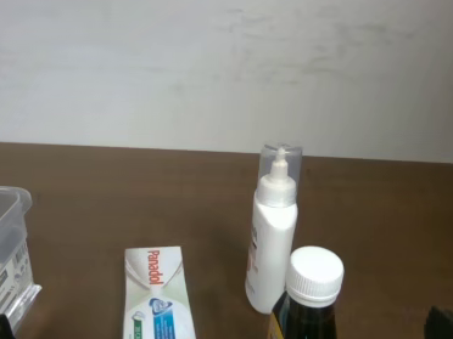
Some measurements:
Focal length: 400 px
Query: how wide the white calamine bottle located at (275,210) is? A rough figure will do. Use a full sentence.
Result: The physical width of the white calamine bottle located at (275,210) comes out to 3 centimetres.
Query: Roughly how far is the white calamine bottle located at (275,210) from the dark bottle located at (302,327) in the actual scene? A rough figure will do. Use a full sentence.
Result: The distance separating the white calamine bottle located at (275,210) and the dark bottle located at (302,327) is roughly 9 centimetres.
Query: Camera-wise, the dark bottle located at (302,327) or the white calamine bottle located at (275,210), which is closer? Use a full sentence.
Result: Looking at the dark bottle located at (302,327) and the white calamine bottle located at (275,210), the camera sits closer to the dark bottle.
